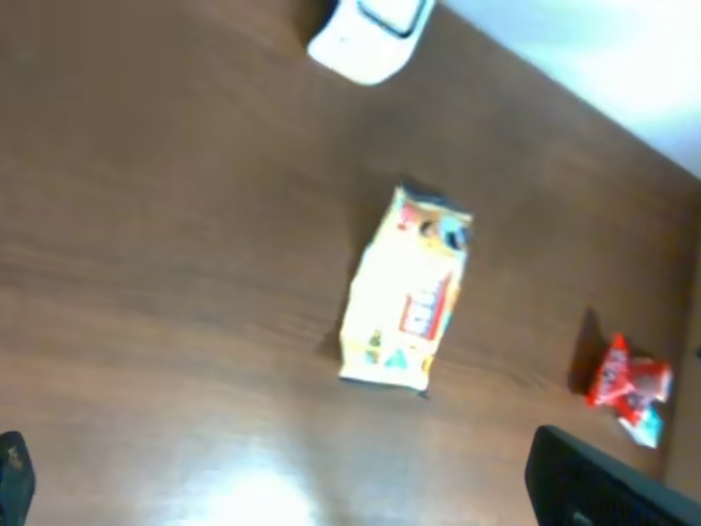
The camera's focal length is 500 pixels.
the yellow snack bag camera range (centimeters): 54
grip width for the yellow snack bag (centimeters): 12
the yellow snack bag span (centimeters): 21
